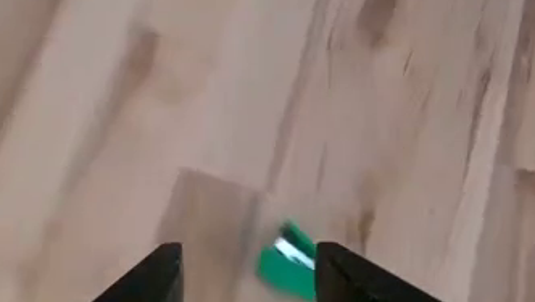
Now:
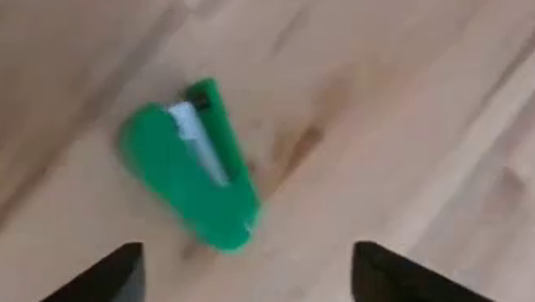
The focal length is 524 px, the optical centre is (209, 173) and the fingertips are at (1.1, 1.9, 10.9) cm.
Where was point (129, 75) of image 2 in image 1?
[248, 239]
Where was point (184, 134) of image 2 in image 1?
[288, 255]
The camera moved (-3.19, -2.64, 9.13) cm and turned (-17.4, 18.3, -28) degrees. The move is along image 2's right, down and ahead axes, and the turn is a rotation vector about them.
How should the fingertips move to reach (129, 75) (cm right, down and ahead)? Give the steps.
In image 1: (248, 239)
Lens distortion: small
With the camera's turn undone = (248, 239) rotated by (17.4, -18.3, 28) degrees = (86, 52)
Parallax in x = 86 − 129 = -43 px
Pixels from centre = 86 − 209 = -123 px
Depth = (focal length × move right − pixels from centre × move ahead) / parallax = (524 × (-3.19) − (-123) × 9.13) / (-43) = (-1671.56 − (-1122.99)) / (-43) = -548.57 / (-43) = 12.8 cm
Right of the camera = (x − centre x) × depth / focal length = (129 − 209) × 12.8 / 524 = -2.0 cm
Down from the camera = (y − centre y) × depth / focal length = (75 − 173) × 12.8 / 524 = -2.4 cm
Offset = (right, down, depth) − fingertips = (-2.0, -2.4, 12.8) − (1.1, 1.9, 10.9) = (-3.1, -4.3, 1.9) cm
Between the fingers? no
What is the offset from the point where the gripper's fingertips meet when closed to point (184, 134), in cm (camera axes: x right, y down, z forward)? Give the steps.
In image 1: (288, 255)
Lens distortion: small
With the camera's turn undone = (288, 255) rotated by (17.4, -18.3, 28) degrees = (115, 86)
Parallax in x = 115 − 184 = -69 px
Pixels from centre = 115 − 209 = -94 px
Depth = (focal length × move right − pixels from centre × move ahead) / parallax = (524 × (-3.19) − (-94) × 9.13) / (-69) = (-1671.56 − (-858.22)) / (-69) = -813.34 / (-69) = 11.8 cm
Right of the camera = (x − centre x) × depth / focal length = (184 − 209) × 11.8 / 524 = -0.6 cm
Down from the camera = (y − centre y) × depth / focal length = (134 − 173) × 11.8 / 524 = -0.9 cm
Offset = (right, down, depth) − fingertips = (-0.6, -0.9, 11.8) − (1.1, 1.9, 10.9) = (-1.7, -2.8, 0.9) cm
Between the fingers? no
